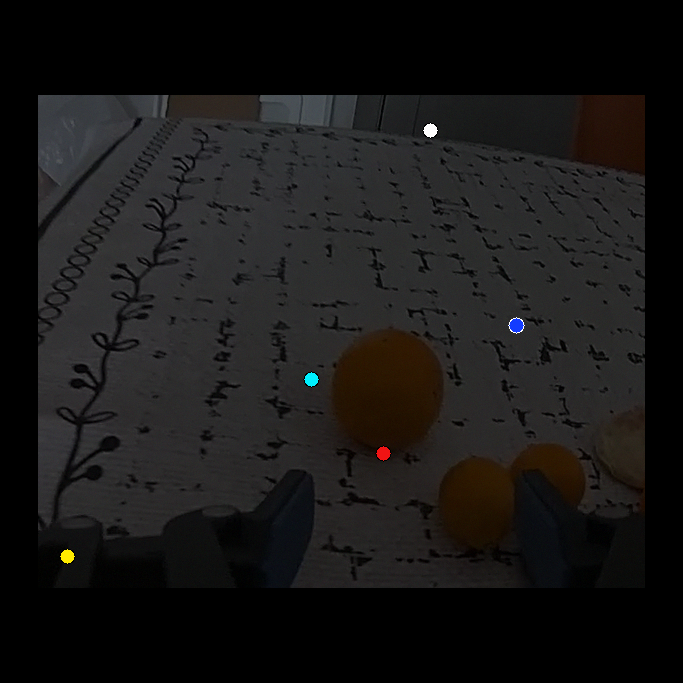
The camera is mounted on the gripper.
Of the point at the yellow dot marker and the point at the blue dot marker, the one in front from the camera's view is the point at the yellow dot marker.
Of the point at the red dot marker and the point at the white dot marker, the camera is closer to the point at the red dot marker.
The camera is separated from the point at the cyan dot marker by 234 millimeters.
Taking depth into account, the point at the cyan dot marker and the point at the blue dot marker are 100 millimeters apart.
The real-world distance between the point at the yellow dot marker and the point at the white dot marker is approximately 1742 millimeters.
